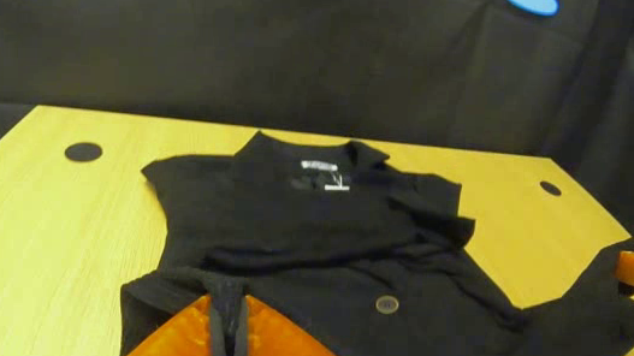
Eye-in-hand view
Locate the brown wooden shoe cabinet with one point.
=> Not in this picture
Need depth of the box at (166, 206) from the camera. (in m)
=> Not in view
